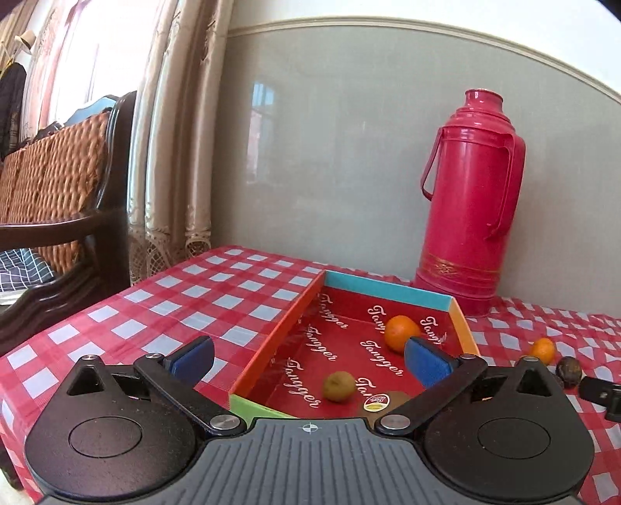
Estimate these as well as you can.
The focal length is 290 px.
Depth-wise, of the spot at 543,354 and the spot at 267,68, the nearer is the spot at 543,354.
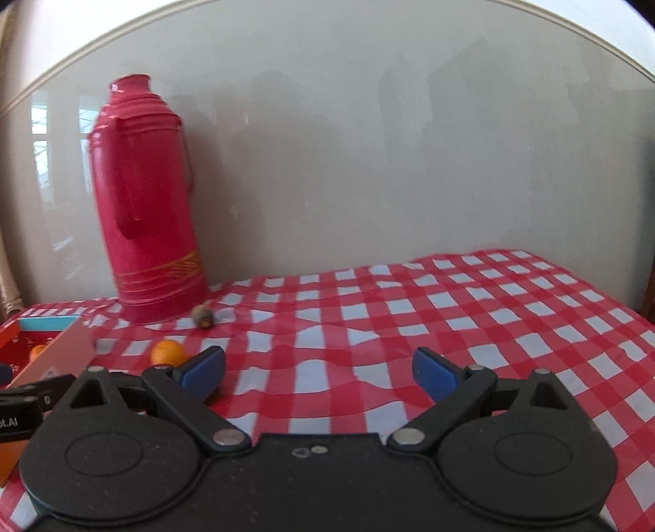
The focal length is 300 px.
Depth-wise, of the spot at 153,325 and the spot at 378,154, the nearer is the spot at 153,325.
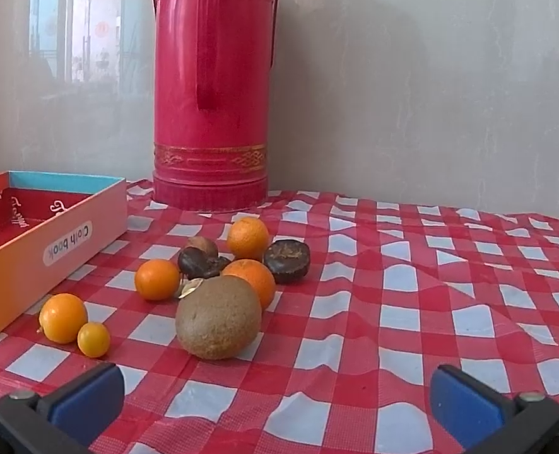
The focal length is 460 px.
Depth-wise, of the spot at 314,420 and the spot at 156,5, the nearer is the spot at 314,420.
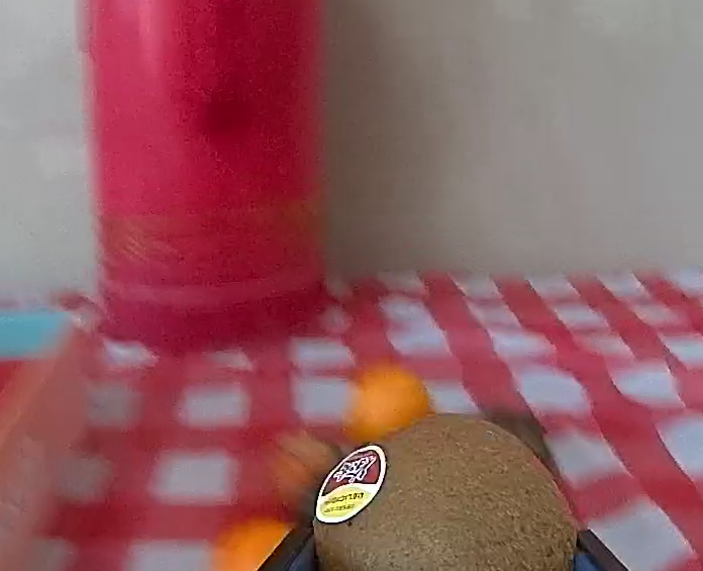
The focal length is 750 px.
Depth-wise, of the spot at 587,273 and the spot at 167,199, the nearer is the spot at 167,199.
